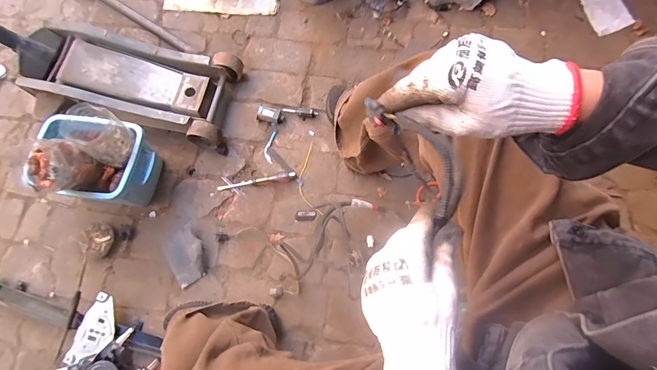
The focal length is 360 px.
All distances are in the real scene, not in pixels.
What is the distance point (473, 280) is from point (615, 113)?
26.2cm

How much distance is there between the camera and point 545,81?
0.284 meters

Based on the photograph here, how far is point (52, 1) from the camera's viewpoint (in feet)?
3.704

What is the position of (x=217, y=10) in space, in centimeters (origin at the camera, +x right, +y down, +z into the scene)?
(-34.3, -53.7, 111.4)

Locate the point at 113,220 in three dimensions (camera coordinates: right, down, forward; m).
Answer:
(-0.567, 0.094, 0.957)

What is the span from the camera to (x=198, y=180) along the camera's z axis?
0.980 meters

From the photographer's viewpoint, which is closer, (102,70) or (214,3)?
(102,70)

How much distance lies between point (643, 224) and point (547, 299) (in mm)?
763

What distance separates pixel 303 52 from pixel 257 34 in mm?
163

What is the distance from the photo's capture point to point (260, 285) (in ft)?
2.964

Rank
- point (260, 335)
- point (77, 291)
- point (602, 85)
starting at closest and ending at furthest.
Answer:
point (602, 85)
point (260, 335)
point (77, 291)

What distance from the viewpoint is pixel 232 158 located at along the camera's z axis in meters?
0.997

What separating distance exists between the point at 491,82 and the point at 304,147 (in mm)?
763

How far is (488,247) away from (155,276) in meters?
0.800

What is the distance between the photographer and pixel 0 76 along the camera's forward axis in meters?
1.079

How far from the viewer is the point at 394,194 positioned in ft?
3.073

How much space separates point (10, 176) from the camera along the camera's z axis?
0.998 meters

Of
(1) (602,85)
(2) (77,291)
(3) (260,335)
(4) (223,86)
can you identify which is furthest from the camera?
(4) (223,86)

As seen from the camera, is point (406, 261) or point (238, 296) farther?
point (238, 296)

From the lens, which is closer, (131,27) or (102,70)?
(102,70)

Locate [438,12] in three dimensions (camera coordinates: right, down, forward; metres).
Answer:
(0.330, -0.519, 1.091)

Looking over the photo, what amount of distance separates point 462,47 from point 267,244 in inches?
29.42

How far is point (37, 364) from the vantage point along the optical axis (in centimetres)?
87.2
